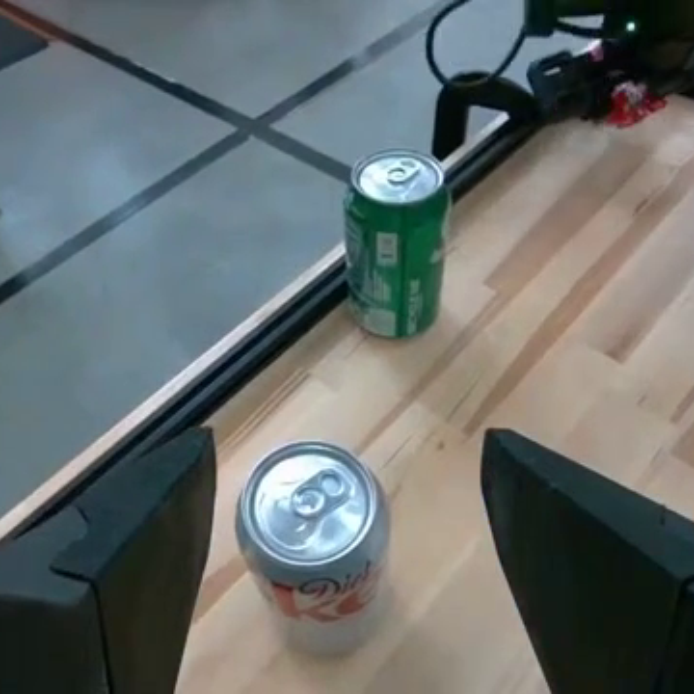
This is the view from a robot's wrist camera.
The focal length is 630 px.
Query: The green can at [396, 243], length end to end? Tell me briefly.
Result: Estimated 126 millimeters.
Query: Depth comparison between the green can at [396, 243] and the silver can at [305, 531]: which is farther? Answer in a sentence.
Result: The green can is farther.
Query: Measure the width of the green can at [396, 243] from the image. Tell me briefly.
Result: 60 millimeters, roughly.
